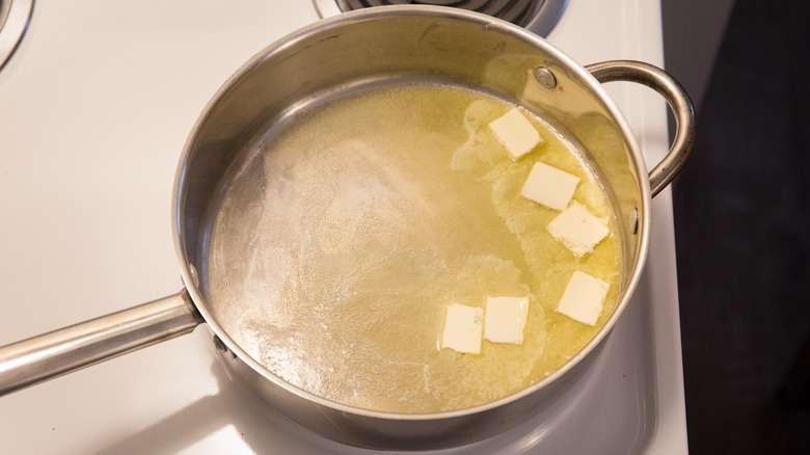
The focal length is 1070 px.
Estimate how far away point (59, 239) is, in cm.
64.9
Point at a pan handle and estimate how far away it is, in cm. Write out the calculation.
Pixel: (672, 100)
Opposite edges: (630, 60), (684, 163)
Size in the image = sqrt((684 - 630)^2 + (163 - 60)^2) = 116 px
True size: about 6.6 cm
Distance from the camera = focal length * true size / size in the image = 1070 * 6.6 / 116 = 60.9 cm
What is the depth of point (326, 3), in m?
0.700
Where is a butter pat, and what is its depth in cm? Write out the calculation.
Pixel: (578, 229)
Opposite edges: (551, 220), (603, 238)
Size in the image = sqrt((603 - 551)^2 + (238 - 220)^2) = 55 px
True size: about 3.4 cm
Distance from the camera = focal length * true size / size in the image = 1070 * 3.4 / 55 = 66.1 cm
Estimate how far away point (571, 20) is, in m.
0.696
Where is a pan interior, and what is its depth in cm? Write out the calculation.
Pixel: (395, 247)
Opposite edges: (208, 238), (619, 260)
Size in the image = sqrt((619 - 208)^2 + (260 - 238)^2) = 412 px
True size: about 25.6 cm
Distance from the camera = focal length * true size / size in the image = 1070 * 25.6 / 412 = 66.5 cm
